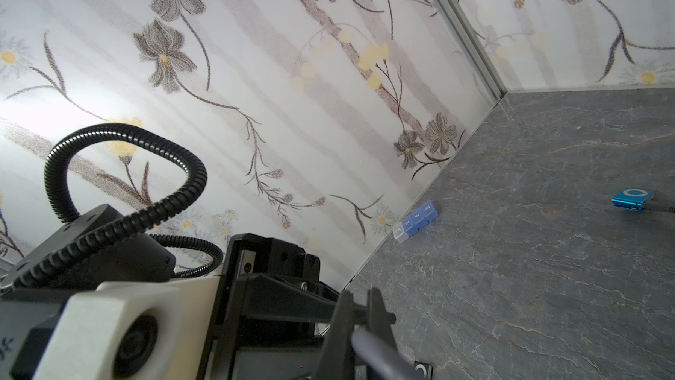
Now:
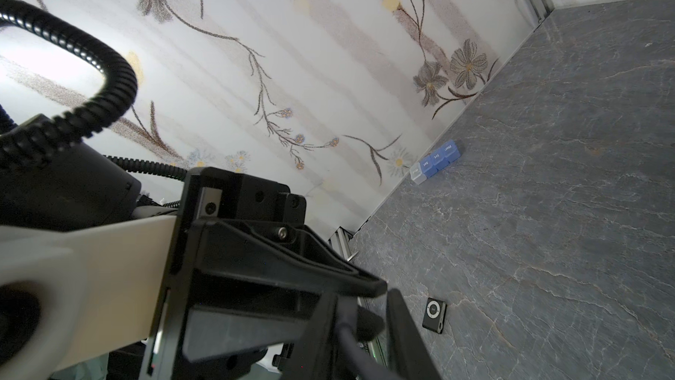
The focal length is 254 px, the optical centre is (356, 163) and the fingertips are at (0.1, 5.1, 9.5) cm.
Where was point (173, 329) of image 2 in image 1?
[222, 371]
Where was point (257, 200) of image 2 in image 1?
[282, 260]
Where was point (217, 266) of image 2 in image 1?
[261, 311]
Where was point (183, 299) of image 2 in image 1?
[231, 343]
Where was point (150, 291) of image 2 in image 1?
[197, 343]
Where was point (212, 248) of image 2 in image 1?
[257, 296]
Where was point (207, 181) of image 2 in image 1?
[245, 245]
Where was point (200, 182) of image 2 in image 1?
[239, 246]
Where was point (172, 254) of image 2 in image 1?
[217, 309]
